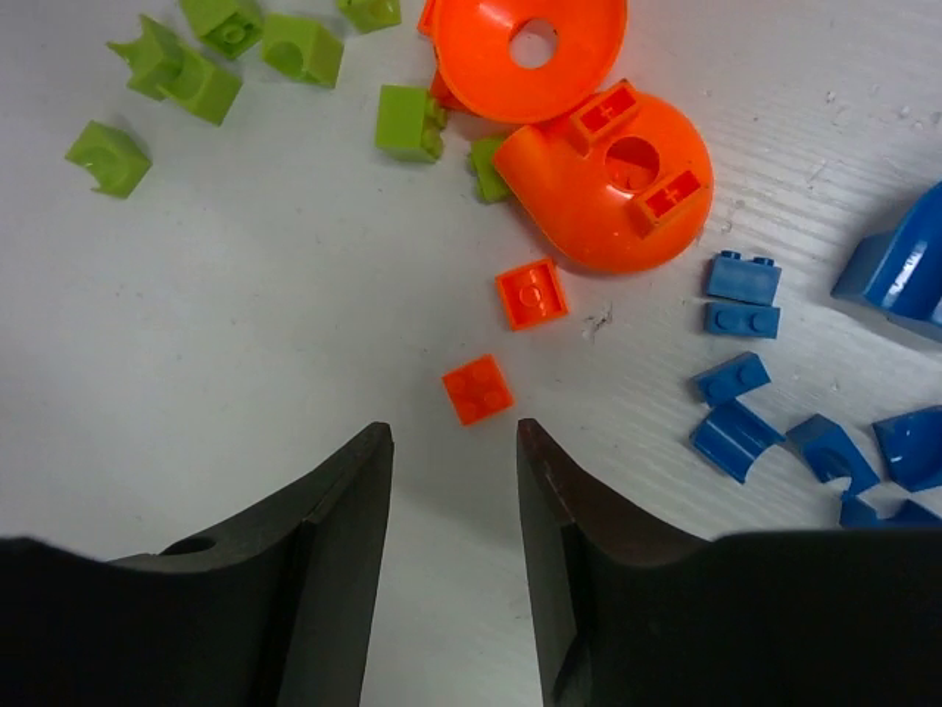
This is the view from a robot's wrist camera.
Input: A horizontal line sweeps up the photo from the bottom edge. Which of the orange square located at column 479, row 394 or the blue brick located at column 744, row 280 does it touch first?
Output: The orange square.
Input: If the orange square were nudged slightly to the right from the camera's view, would the orange square and the blue brick located at column 744, row 280 end up further apart or closer together?
Output: Closer together.
Input: Starting your eye at the orange square in the image and moving it to the blue brick located at column 744, row 280, does your gaze move right or left?
Output: Right.
Input: Printing this photo line by line beginning at the top, would the blue brick located at column 744, row 280 start printing earlier than the orange square?
Output: Yes.
